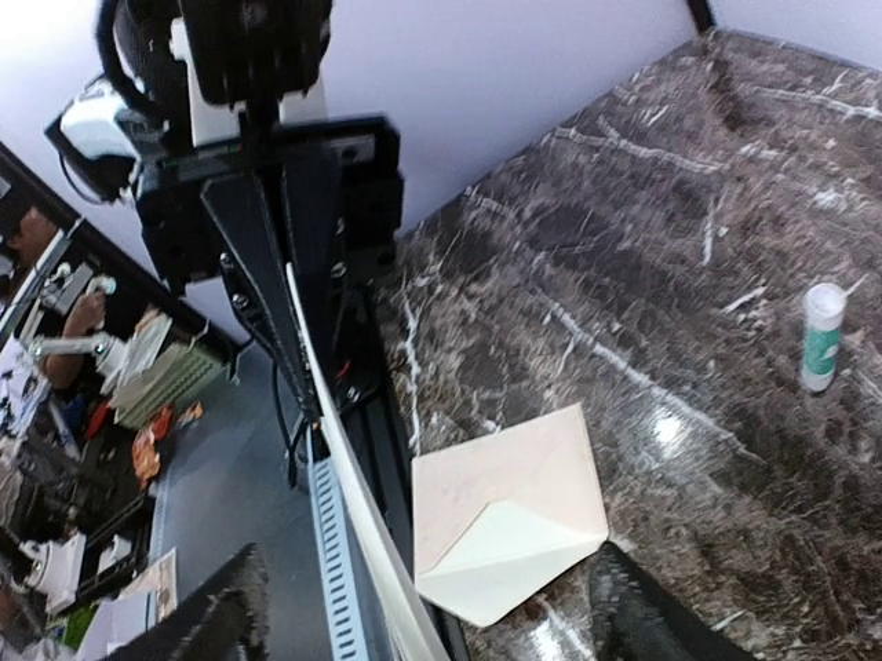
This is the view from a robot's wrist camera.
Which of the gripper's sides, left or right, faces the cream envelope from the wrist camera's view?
right
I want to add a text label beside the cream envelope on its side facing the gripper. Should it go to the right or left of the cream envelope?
left
